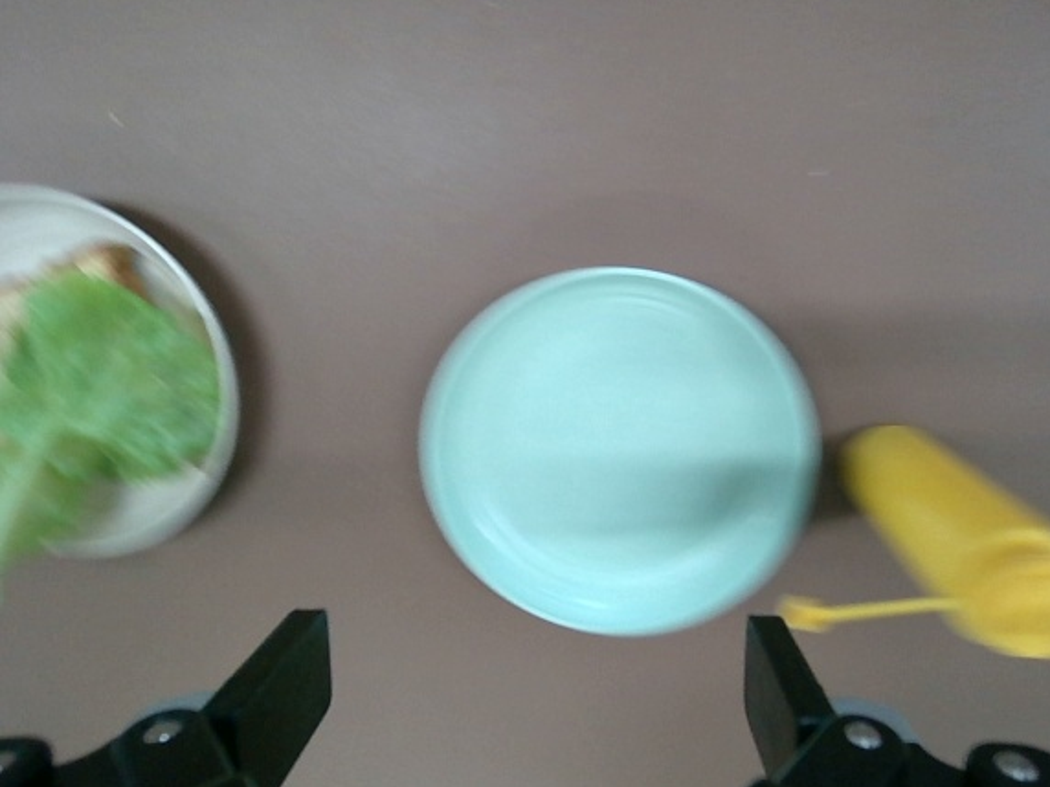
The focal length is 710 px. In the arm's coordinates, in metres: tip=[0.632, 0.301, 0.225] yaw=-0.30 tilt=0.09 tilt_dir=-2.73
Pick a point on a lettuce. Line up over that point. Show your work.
Lettuce: pixel (107, 387)
Where the gripper would land: (597, 409)
Gap right in the picture ≈ -0.249 m
Gap up in the picture ≈ 0.018 m
Picture right, in the arm's axes = (cos(yaw), sin(yaw)) = (cos(-0.30), sin(-0.30)) = (0.955, -0.296)
Picture up, in the arm's axes = (-sin(yaw), cos(yaw)) = (0.296, 0.955)
Move = gap right × picture right + gap up × picture up = -0.249 × (0.955, -0.296) + 0.018 × (0.296, 0.955) = (-0.232, 0.091) m
Target = tip + move = (0.632, 0.301) + (-0.232, 0.091) = (0.400, 0.392) m
Length of the move = √((-0.232)² + 0.091²) = 0.249 m
Lined up before moving (within 0.02 m)? 0.249 ≥ 0.02, so no
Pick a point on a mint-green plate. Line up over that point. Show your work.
Mint-green plate: pixel (621, 433)
Where the gripper would land: (597, 409)
Gap right in the picture ≈ 0.014 m
Gap up in the picture ≈ -0.014 m
Picture right, in the arm's axes = (cos(yaw), sin(yaw)) = (cos(-0.30), sin(-0.30)) = (0.955, -0.296)
Picture up, in the arm's axes = (-sin(yaw), cos(yaw)) = (0.296, 0.955)
Move = gap right × picture right + gap up × picture up = 0.014 × (0.955, -0.296) + (-0.014) × (0.296, 0.955) = (0.009, -0.018) m
Target = tip + move = (0.632, 0.301) + (0.009, -0.018) = (0.641, 0.283) m
Length of the move = √(0.009² + (-0.018)²) = 0.02012 m
Lined up before moving (within 0.02 m)? 0.02012 ≥ 0.02, so no
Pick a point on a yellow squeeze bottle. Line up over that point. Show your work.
Yellow squeeze bottle: pixel (1014, 580)
Where the gripper would land: (597, 409)
Gap right in the picture ≈ 0.151 m
Gap up in the picture ≈ -0.027 m
Picture right, in the arm's axes = (cos(yaw), sin(yaw)) = (cos(-0.30), sin(-0.30)) = (0.955, -0.296)
Picture up, in the arm's axes = (-sin(yaw), cos(yaw)) = (0.296, 0.955)
Move = gap right × picture right + gap up × picture up = 0.151 × (0.955, -0.296) + (-0.027) × (0.296, 0.955) = (0.136, -0.070) m
Target = tip + move = (0.632, 0.301) + (0.136, -0.070) = (0.768, 0.231) m
Length of the move = √(0.136² + (-0.070)²) = 0.153 m
Lined up before moving (within 0.02 m)? 0.153 ≥ 0.02, so no
